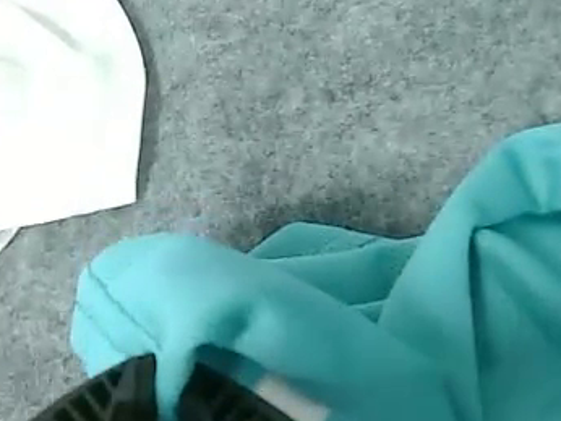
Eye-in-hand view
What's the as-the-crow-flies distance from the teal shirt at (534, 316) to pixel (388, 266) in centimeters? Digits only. 3.4
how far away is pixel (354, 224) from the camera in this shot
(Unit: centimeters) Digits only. 19.2
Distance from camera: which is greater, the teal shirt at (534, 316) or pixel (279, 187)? pixel (279, 187)
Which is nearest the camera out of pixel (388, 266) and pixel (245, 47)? pixel (388, 266)
